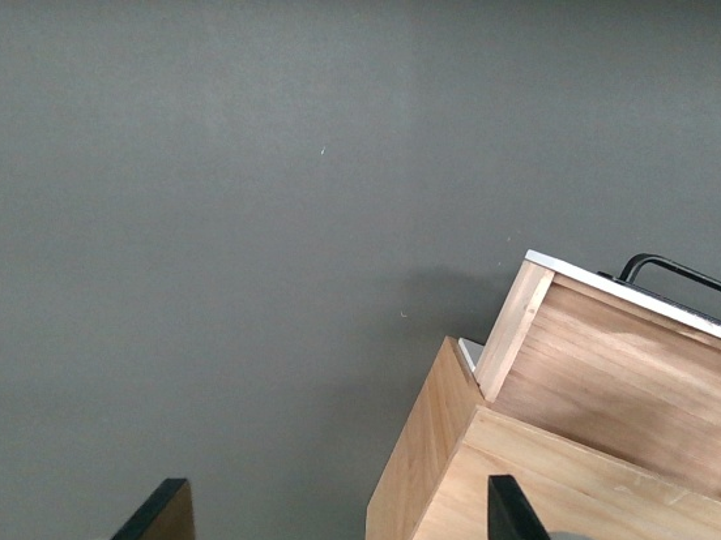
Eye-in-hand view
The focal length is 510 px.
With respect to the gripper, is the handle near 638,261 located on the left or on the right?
Right.
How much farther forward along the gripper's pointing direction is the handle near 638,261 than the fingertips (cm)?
26.7 centimetres.
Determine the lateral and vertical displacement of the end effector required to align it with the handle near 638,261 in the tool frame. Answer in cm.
23.2 centimetres to the right; 8.7 centimetres up.
